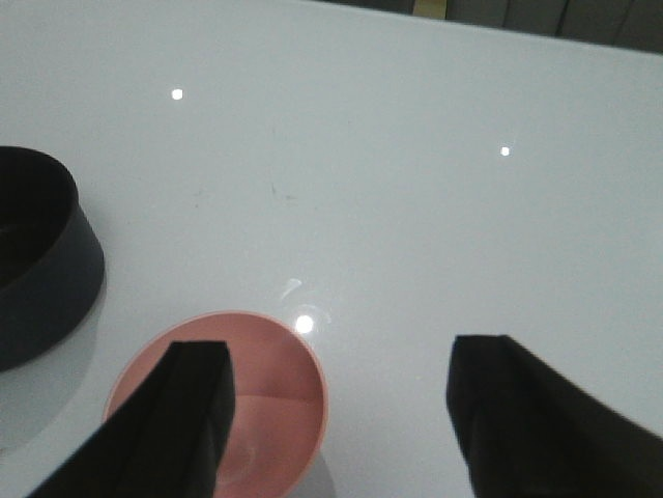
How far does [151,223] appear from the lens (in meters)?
0.486

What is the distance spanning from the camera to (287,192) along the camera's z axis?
514 millimetres

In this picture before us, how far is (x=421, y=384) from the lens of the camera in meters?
0.378

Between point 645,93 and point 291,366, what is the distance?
550 mm

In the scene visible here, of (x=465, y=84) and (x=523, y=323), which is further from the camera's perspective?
(x=465, y=84)

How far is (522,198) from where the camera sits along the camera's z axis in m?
0.506

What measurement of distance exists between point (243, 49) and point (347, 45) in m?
0.141

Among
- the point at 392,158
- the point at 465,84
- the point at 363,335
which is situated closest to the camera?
the point at 363,335

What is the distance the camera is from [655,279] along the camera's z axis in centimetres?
44.0

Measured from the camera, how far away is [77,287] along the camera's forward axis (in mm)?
392

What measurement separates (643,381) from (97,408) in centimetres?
39.8

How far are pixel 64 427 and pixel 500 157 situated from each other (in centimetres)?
46.7

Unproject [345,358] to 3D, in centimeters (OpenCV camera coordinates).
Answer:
(1.3, 9.3, 39.1)

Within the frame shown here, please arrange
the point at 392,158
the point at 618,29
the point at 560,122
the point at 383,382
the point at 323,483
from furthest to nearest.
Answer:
the point at 618,29 → the point at 560,122 → the point at 392,158 → the point at 383,382 → the point at 323,483

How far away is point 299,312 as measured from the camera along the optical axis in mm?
420

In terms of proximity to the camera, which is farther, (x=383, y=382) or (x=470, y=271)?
(x=470, y=271)

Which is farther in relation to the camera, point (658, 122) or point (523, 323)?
point (658, 122)

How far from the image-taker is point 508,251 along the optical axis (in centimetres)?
46.1

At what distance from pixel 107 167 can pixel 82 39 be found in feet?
0.935

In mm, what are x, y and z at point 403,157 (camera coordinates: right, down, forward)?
(80, -86, 548)

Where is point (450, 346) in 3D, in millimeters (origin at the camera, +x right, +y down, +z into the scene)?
(95, 85, 399)

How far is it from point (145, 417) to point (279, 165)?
46.7 centimetres

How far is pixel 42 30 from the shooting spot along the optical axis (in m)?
0.730
